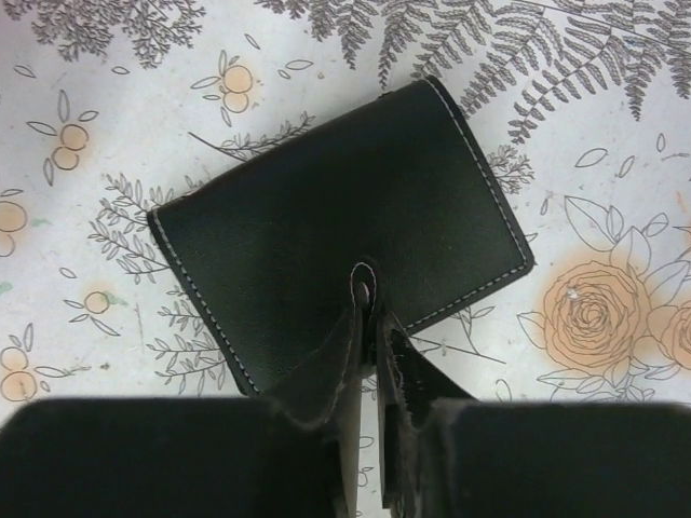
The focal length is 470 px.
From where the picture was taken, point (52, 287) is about 17.1 cm away.
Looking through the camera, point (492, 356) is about 16.7 cm away.
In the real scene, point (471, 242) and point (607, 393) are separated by 8.0 cm, point to point.
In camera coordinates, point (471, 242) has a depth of 15.0 cm.
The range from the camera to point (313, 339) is 15.3 cm.
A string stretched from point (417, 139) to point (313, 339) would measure 7.3 cm.
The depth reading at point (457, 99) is 16.3 cm.
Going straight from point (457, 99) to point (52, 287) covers 15.8 cm.
